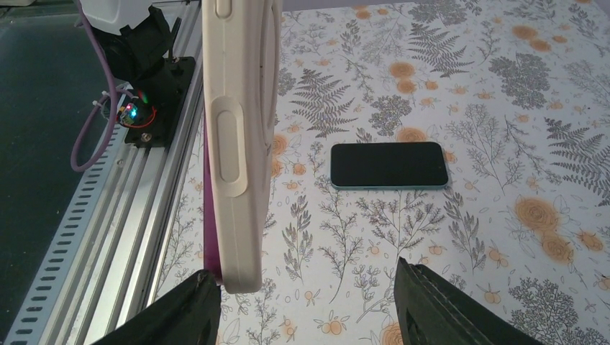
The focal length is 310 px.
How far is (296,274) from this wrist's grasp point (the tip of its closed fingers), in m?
0.261

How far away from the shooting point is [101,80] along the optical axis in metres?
0.553

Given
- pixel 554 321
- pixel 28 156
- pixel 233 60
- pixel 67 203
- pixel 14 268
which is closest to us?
pixel 233 60

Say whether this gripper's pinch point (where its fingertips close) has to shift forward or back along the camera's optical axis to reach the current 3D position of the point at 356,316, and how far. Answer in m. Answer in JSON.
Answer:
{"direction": "forward", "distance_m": 0.221}

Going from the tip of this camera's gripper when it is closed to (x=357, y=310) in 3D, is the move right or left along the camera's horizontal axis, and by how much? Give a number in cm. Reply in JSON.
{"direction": "right", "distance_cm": 5.1}

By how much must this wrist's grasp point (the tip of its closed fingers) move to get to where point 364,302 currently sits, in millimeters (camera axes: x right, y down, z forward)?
(59, 99, 228)

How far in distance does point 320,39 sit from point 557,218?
1.500 ft

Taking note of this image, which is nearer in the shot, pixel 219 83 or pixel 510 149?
pixel 219 83

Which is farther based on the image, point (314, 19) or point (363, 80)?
point (314, 19)

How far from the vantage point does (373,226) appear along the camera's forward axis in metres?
0.368

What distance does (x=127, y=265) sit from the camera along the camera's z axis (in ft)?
1.199

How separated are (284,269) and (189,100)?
325 millimetres

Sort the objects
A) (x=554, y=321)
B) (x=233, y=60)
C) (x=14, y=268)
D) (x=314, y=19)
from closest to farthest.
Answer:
(x=233, y=60) < (x=554, y=321) < (x=14, y=268) < (x=314, y=19)

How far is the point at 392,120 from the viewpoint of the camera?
453 millimetres

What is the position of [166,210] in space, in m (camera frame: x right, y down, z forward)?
(-0.185, 0.046, 0.407)

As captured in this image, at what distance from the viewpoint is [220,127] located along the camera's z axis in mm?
81

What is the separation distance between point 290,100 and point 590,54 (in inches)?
19.23

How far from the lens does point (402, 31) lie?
0.566m

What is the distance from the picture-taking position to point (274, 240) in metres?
0.369

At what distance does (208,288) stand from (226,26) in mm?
70

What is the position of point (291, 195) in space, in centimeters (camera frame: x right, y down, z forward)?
(-1.9, 2.6, 40.1)

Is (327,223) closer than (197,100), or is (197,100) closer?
(327,223)

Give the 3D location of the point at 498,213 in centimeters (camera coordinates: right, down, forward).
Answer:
(22.7, 4.5, 36.4)

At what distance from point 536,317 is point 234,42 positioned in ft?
1.236

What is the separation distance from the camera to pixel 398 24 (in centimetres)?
57.8

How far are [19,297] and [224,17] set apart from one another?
453 mm

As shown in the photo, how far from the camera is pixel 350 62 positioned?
1.740 ft
